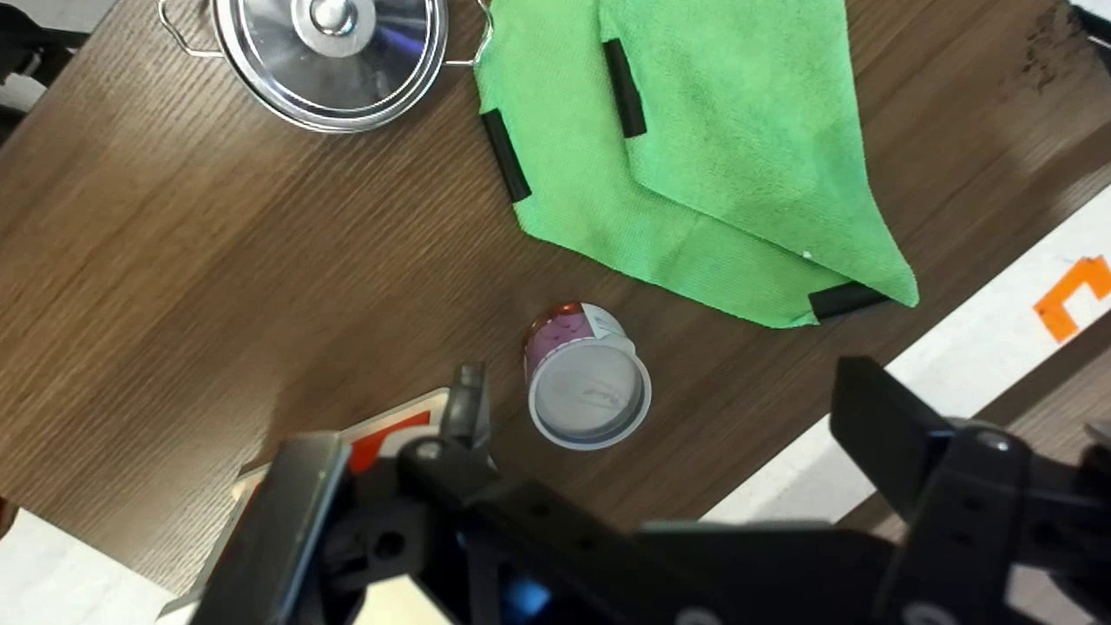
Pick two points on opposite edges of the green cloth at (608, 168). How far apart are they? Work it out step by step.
Physical span ≈ 20.9 cm
Opposite edges: (494, 40), (740, 316)
Apparent span = √((740 − 494)² + (316 − 40)²) = 370 px
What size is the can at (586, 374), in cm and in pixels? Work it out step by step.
Physical span ≈ 8.2 cm
Opposite edges: (579, 303), (595, 448)
Apparent span = √((595 − 579)² + (448 − 303)²) = 146 px
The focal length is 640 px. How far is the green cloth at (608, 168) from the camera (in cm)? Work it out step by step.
Distance from the camera = focal length × physical span ÷ apparent span = 640 × 20.9 ÷ 370 = 36.2 cm
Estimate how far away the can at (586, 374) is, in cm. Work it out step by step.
Distance from the camera = focal length × physical span ÷ apparent span = 640 × 8.2 ÷ 146 = 35.9 cm
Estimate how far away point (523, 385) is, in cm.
39.4
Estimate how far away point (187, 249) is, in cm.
34.4
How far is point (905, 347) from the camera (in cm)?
40.8
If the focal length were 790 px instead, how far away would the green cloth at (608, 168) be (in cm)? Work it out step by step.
Distance from the camera = focal length × physical span ÷ apparent span = 790 × 20.9 ÷ 370 = 44.6 cm
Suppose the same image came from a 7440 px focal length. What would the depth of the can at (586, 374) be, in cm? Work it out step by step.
Distance from the camera = focal length × physical span ÷ apparent span = 7440 × 8.2 ÷ 146 = 417.9 cm
